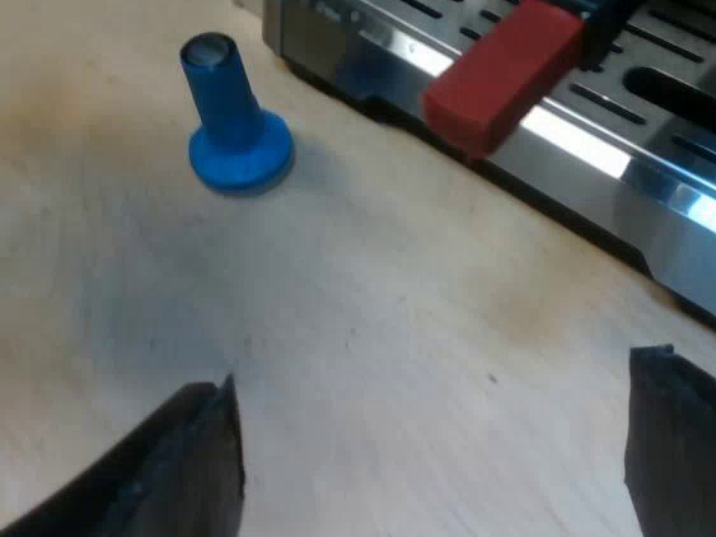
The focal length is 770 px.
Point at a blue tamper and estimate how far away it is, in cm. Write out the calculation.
Pixel: (242, 148)
Endpoints: (181, 53), (264, 185)
Apparent span = sqrt((264 - 181)**2 + (185 - 53)**2) = 156 px
Real span ~ 7.2 cm
Depth = focal length * real span / apparent span = 770 * 7.2 / 156 = 35.5 cm
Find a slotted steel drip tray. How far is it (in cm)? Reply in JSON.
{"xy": [677, 146], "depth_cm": 31.4}
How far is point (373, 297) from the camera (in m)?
0.344
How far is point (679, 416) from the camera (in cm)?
9.5
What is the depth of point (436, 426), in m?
0.307
